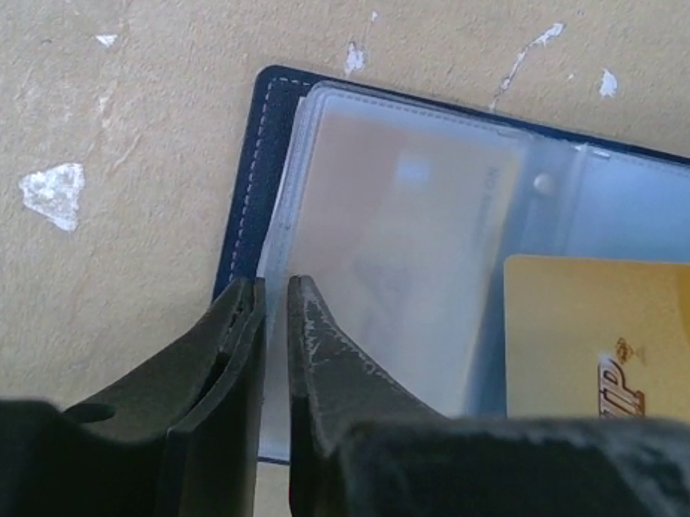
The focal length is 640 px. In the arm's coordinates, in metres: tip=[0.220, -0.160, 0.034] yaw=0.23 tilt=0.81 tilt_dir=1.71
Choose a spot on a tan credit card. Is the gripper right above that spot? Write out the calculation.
Tan credit card: pixel (635, 334)
Where the gripper would land: (271, 274)
Gap right in the picture ≈ 0.081 m
Gap up in the picture ≈ -0.009 m
Picture right, in the arm's axes = (cos(yaw), sin(yaw)) = (cos(0.23), sin(0.23)) = (0.974, 0.228)
Picture up, in the arm's axes = (-sin(yaw), cos(yaw)) = (-0.228, 0.974)
Move = gap right × picture right + gap up × picture up = 0.081 × (0.974, 0.228) + (-0.009) × (-0.228, 0.974) = (0.081, 0.010) m
Target = tip + move = (0.220, -0.160) + (0.081, 0.010) = (0.301, -0.150) m
Length of the move = √(0.081² + 0.010²) = 0.082 m
Lined up (within 0.02 m)? 0.082 ≥ 0.02, so no
